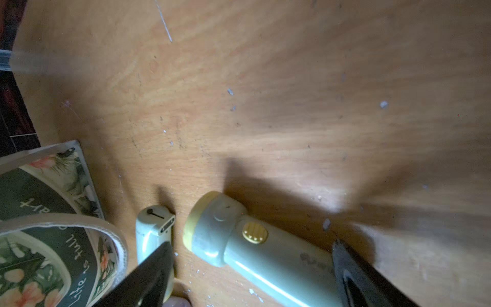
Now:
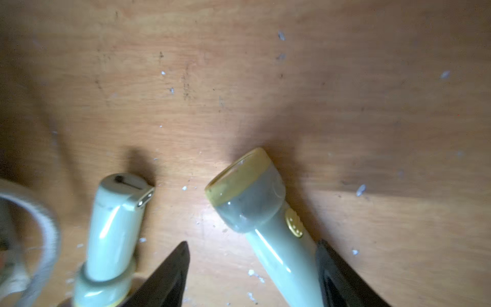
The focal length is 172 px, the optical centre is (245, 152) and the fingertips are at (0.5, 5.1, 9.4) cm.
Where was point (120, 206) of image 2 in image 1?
[149, 232]
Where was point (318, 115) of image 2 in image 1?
[272, 154]
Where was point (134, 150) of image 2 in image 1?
[159, 187]
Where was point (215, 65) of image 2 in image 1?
[193, 121]
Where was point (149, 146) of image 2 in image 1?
[167, 184]
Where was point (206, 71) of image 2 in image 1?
[188, 126]
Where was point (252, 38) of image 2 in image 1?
[211, 97]
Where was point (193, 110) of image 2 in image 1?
[186, 156]
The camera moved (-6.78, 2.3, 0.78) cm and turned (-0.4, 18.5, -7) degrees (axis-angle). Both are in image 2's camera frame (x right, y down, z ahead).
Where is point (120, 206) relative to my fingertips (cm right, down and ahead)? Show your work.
In image 1: (149, 232)
Lens distortion: small
With the camera's turn undone = (149, 232) rotated by (0.4, -18.5, 7) degrees = (43, 235)
Disparity in x = 43 - 120 = -77 px
Pixels from centre = 43 - 245 = -202 px
Depth = (focal length · move right - pixels from centre · move ahead) / disparity = (172 · (-6.78) - (-202) · 0.78) / (-77) = (-1166.16 - (-157.56)) / (-77) = -1008.6 / (-77) = 13.1 cm
Right of the camera ≈ -9.6 cm
Down from the camera ≈ 3.8 cm
From the fingertips = (right, down, depth) - fingertips = (-9.6, 3.8, 13.1) - (0.5, 5.1, 9.4) = (-10.1, -1.3, 3.7) cm
If I closed now, would that point be between the fingertips? no
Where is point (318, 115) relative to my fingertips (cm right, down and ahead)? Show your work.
In image 1: (272, 154)
Lens distortion: small
With the camera's turn undone = (272, 154) rotated by (0.4, -18.5, 7) degrees = (216, 153)
Disparity in x = 216 - 318 = -102 px
Pixels from centre = 216 - 245 = -29 px
Depth = (focal length · move right - pixels from centre · move ahead) / disparity = (172 · (-6.78) - (-29) · 0.78) / (-102) = (-1166.16 - (-22.62)) / (-102) = -1143.54 / (-102) = 11.2 cm
Right of the camera = (x - centre x) · depth / focal length = (318 - 245) · 11.2 / 172 = 4.8 cm
Down from the camera = (y - centre y) · depth / focal length = (115 - 152) · 11.2 / 172 = -2.4 cm
From the fingertips = (right, down, depth) - fingertips = (4.8, -2.4, 11.2) - (0.5, 5.1, 9.4) = (4.3, -7.5, 1.8) cm
If I closed now, would that point be between the fingertips? no
